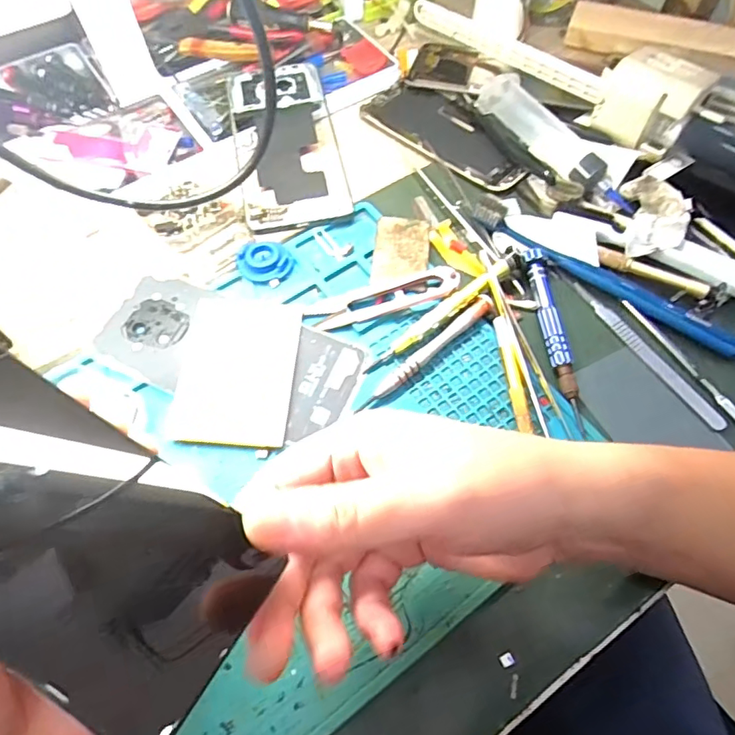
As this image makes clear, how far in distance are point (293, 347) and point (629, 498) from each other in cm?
20.0

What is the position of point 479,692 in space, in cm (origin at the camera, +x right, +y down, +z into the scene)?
(5.1, 14.8, 24.3)

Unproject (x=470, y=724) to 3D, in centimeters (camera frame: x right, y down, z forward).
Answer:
(4.6, 15.9, 23.7)

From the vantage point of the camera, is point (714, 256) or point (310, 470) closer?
point (310, 470)

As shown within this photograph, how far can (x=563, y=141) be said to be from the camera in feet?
1.25

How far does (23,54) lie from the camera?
460 mm

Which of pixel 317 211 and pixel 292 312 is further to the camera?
pixel 317 211

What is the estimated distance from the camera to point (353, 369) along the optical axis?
1.048 feet

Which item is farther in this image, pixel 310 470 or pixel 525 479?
pixel 310 470

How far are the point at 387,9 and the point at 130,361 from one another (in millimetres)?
399

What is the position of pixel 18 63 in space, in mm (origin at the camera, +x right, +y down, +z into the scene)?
(-295, -258, 450)

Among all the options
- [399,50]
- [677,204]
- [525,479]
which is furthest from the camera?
[399,50]

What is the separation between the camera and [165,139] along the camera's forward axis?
0.41 m

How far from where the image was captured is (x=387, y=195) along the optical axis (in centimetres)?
39.1

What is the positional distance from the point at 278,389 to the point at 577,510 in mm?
182

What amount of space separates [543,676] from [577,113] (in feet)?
1.29

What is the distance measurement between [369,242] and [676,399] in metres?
0.21

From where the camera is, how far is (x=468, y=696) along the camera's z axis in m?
0.24

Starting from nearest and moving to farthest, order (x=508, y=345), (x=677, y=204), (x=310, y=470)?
(x=310, y=470) < (x=508, y=345) < (x=677, y=204)

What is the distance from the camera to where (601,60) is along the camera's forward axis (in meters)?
0.46

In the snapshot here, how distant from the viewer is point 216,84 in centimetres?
45.0

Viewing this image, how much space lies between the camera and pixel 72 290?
14.24 inches
